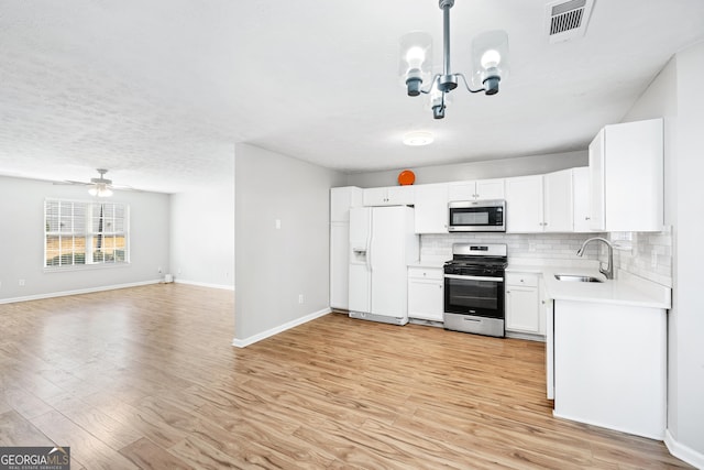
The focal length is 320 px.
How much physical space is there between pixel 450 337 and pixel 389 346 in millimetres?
882

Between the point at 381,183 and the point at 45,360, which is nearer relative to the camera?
the point at 45,360

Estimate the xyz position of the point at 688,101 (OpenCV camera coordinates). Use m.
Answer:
(1.98, -0.79, 1.92)

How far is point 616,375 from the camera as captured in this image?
2.20 m

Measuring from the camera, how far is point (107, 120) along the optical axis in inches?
122

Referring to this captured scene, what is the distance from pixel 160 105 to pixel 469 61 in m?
2.47

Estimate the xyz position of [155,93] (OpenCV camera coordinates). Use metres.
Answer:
(-1.52, -1.10, 2.52)

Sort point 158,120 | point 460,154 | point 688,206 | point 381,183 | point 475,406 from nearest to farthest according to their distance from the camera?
1. point 688,206
2. point 475,406
3. point 158,120
4. point 460,154
5. point 381,183

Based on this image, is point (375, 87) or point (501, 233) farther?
point (501, 233)

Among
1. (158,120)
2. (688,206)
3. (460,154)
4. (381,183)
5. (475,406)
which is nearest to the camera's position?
(688,206)

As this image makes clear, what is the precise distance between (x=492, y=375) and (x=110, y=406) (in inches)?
127

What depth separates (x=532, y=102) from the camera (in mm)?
2729

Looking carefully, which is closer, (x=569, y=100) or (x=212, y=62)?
(x=212, y=62)

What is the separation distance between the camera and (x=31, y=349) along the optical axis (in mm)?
3730

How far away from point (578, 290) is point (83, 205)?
9276 millimetres

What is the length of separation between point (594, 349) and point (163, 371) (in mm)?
3675

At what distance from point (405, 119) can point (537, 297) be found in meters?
2.72

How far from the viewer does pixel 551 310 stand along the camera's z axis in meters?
2.41

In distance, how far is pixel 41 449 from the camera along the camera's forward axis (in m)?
2.02

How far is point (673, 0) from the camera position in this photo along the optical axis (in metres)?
1.53

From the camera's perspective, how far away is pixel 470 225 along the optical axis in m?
4.55

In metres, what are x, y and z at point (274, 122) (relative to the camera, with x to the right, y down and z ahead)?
(-0.76, -1.10, 3.18)

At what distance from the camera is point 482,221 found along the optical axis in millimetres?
4465
